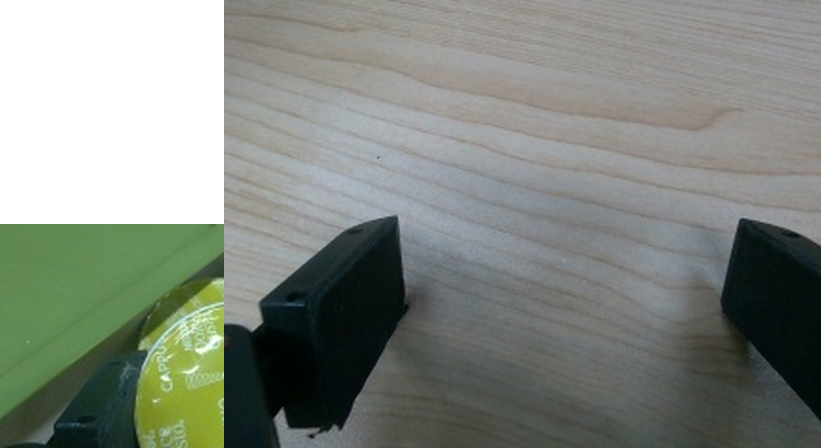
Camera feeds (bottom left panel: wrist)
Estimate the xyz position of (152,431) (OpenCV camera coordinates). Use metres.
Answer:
(0.008, 0.018, 0.078)

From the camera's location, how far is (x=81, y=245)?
0.446ft

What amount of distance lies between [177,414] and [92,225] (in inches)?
3.29

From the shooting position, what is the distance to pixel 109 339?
109mm

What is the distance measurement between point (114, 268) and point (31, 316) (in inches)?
1.06

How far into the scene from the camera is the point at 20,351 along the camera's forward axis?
0.376 feet

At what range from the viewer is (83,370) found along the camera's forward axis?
112 millimetres

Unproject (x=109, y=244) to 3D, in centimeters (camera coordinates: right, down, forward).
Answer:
(0.0, -2.8, 13.4)

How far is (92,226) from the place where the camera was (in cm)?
14.1

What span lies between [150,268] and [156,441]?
61mm

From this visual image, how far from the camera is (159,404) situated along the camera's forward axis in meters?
0.079

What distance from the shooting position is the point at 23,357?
113 millimetres

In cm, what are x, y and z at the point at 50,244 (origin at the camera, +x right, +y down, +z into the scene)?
(-1.8, -2.8, 13.9)

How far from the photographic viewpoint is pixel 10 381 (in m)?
0.105

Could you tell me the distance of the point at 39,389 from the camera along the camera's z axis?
0.336 feet

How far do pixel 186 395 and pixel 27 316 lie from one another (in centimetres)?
5.9
